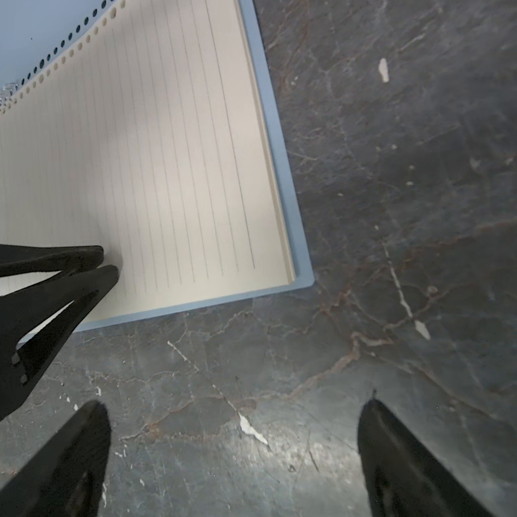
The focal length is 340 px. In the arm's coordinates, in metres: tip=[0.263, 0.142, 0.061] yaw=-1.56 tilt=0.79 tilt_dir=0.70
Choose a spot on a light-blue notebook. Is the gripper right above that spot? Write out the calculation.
Light-blue notebook: at (140, 160)
Going straight down, the gripper lands at: (307, 368)
Gap right in the picture ≈ -0.099 m
Gap up in the picture ≈ 0.096 m
Picture right, in the arm's axes = (cos(yaw), sin(yaw)) = (cos(-1.56), sin(-1.56)) = (0.011, -1.000)
Picture up, in the arm's axes = (-sin(yaw), cos(yaw)) = (1.000, 0.011)
Move = gap right × picture right + gap up × picture up = -0.099 × (0.011, -1.000) + 0.096 × (1.000, 0.011) = (0.095, 0.100) m
Goal = tip + move = (0.263, 0.142) + (0.095, 0.100) = (0.358, 0.242) m
Distance to move = √(0.095² + 0.100²) = 0.138 m
Lined up (within 0.02 m)? 0.138 ≥ 0.02, so no
